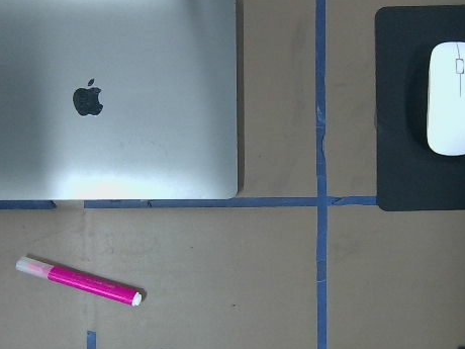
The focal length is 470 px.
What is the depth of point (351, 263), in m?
0.495
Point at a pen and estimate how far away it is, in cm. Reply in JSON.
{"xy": [84, 281], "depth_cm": 49.2}
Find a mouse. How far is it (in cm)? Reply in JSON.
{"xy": [457, 101], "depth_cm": 45.8}
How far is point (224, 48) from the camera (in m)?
0.476
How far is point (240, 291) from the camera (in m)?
0.498
